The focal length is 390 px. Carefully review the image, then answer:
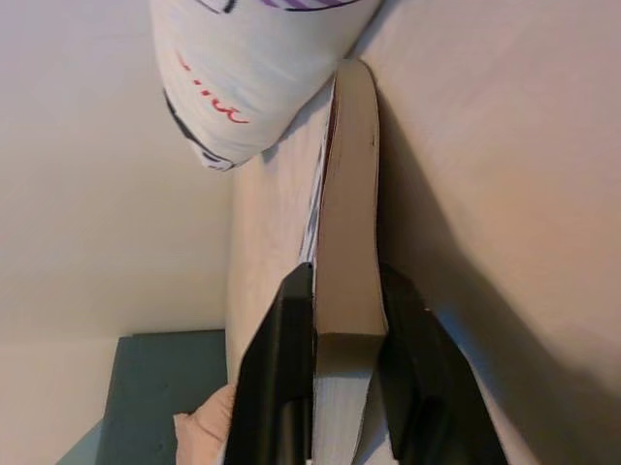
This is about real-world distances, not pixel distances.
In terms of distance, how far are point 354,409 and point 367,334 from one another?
0.029 meters

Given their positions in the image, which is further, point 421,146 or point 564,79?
point 421,146

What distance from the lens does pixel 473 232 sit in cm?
9.1

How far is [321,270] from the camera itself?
0.085 meters

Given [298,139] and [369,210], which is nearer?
[369,210]

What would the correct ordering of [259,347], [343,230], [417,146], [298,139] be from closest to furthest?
[259,347]
[343,230]
[417,146]
[298,139]

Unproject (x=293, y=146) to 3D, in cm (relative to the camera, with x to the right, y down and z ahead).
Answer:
(-1.6, -6.9, 33.0)

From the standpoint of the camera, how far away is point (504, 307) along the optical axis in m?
0.083

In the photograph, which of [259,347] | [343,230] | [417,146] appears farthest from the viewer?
[417,146]

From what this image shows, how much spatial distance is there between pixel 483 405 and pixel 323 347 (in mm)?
29

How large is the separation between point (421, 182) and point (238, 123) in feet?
0.672

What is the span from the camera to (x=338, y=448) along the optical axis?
0.108 m

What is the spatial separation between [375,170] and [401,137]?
0.073 feet

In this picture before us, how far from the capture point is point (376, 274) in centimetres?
8.4

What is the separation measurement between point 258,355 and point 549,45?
0.306ft

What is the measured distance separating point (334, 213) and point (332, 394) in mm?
42

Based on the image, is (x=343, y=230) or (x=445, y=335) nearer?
(x=445, y=335)

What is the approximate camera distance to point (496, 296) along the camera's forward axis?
0.085 metres

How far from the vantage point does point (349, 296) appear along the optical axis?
80mm

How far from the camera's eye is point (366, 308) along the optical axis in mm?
78

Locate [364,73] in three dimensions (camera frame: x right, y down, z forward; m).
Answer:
(0.019, -0.057, 0.144)

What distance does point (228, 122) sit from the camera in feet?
0.957

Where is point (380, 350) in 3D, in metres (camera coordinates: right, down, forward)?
(0.013, 0.024, 0.076)
